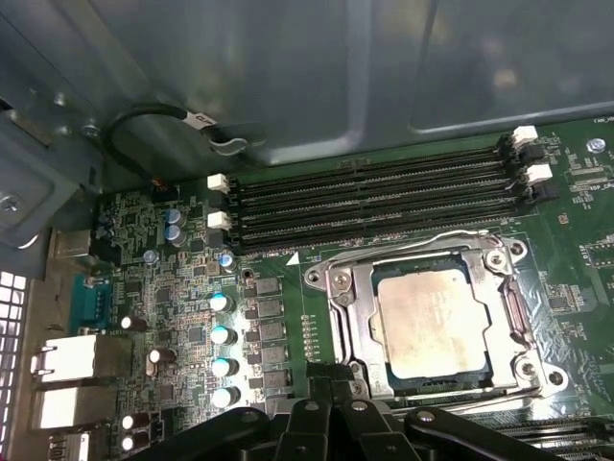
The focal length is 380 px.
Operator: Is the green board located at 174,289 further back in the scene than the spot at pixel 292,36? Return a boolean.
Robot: true
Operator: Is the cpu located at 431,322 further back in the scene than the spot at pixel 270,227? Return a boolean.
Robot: false
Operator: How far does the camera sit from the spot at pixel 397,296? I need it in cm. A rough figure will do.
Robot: Roughly 17 centimeters.
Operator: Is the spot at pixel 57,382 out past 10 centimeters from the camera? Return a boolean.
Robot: true
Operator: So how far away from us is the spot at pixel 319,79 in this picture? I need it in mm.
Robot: Roughly 154 millimeters from the viewpoint.
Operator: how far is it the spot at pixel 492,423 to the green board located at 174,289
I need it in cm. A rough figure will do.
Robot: Straight line: 15 centimeters.
